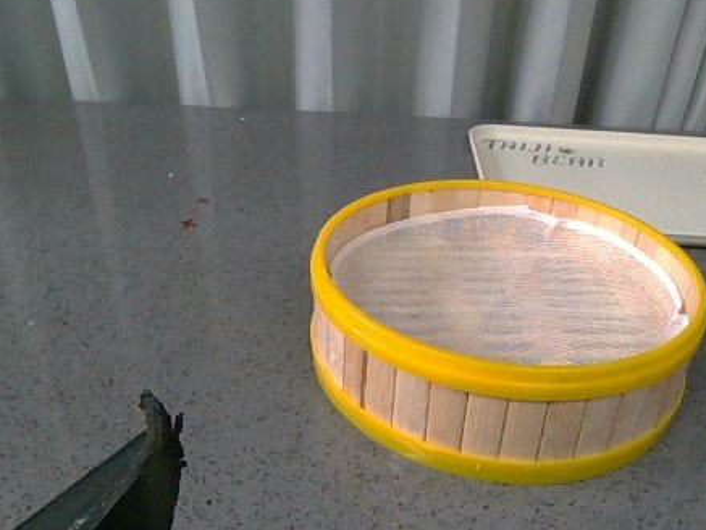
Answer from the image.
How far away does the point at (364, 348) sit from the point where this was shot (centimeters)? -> Close to 29.5 cm.
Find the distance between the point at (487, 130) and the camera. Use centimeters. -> The depth is 76.8 cm.
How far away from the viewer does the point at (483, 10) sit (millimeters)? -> I'd say 753 mm.
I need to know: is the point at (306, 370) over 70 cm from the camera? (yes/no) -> no
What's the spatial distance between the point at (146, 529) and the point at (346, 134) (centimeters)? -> Just about 70.1 cm.
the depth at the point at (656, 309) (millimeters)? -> Maybe 364 mm.
